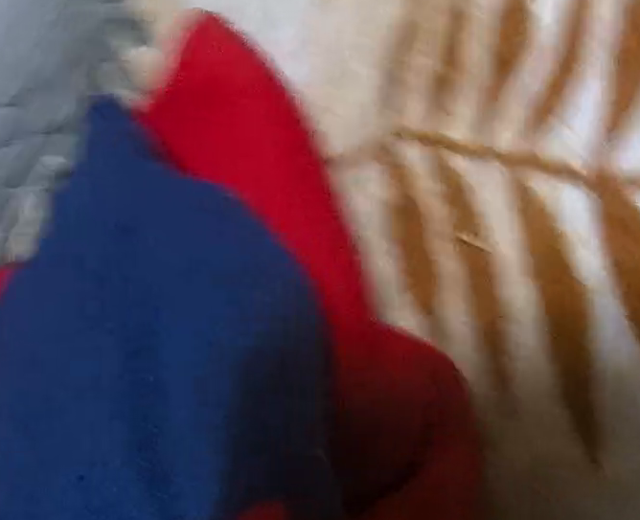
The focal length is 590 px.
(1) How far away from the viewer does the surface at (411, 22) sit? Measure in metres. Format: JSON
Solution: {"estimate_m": 0.156}
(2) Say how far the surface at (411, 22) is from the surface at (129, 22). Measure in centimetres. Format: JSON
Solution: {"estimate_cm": 15.2}
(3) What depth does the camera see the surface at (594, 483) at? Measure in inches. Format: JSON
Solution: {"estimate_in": 3.5}
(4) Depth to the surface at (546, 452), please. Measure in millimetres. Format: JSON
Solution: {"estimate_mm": 98}
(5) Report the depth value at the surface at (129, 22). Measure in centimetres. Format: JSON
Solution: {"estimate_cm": 25.1}
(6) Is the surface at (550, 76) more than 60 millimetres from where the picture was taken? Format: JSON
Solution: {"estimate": true}
